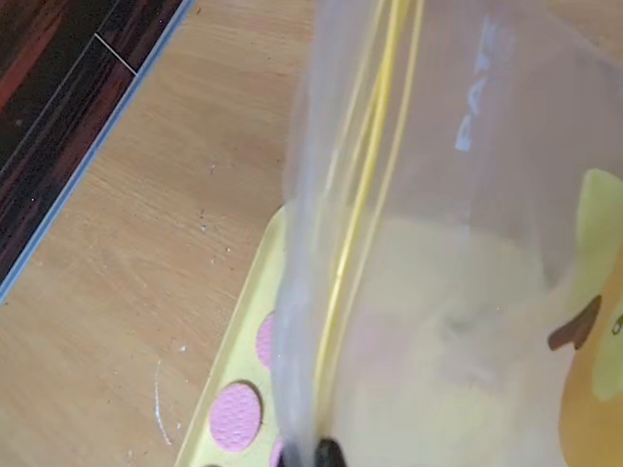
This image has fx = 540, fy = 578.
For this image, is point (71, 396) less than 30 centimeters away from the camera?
no
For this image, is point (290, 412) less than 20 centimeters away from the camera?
yes
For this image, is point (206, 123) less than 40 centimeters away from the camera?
no
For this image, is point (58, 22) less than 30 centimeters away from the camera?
no
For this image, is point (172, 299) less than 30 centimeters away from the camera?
no
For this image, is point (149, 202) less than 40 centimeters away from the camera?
no
